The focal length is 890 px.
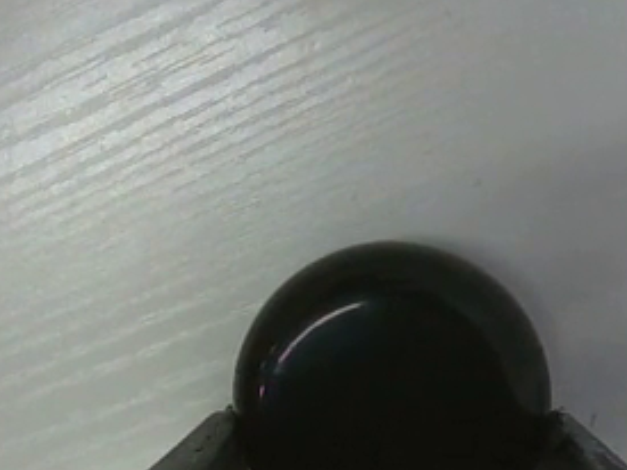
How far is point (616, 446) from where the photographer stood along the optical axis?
0.472 feet

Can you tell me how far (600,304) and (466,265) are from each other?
0.96 inches

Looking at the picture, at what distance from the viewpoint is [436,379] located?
0.130m

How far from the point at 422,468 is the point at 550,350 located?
0.102ft

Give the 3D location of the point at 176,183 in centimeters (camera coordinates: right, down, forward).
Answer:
(-2.2, -0.8, 14.9)

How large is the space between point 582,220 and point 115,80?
0.256 feet

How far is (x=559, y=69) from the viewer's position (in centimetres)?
14.1

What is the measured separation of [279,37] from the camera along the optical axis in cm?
14.5

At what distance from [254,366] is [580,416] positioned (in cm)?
5.5

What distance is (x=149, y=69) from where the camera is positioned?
0.148m

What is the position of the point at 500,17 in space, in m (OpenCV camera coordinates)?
(0.029, -0.034, 0.141)

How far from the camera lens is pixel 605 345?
143 millimetres

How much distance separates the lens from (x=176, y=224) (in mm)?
149

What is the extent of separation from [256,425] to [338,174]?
42 millimetres

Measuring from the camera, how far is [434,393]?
13.0 centimetres

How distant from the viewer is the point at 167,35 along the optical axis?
5.79 inches

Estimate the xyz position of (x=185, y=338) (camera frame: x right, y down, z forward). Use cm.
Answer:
(-2.1, 1.8, 15.1)

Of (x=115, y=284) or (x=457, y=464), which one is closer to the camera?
(x=457, y=464)

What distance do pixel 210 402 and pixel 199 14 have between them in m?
0.063
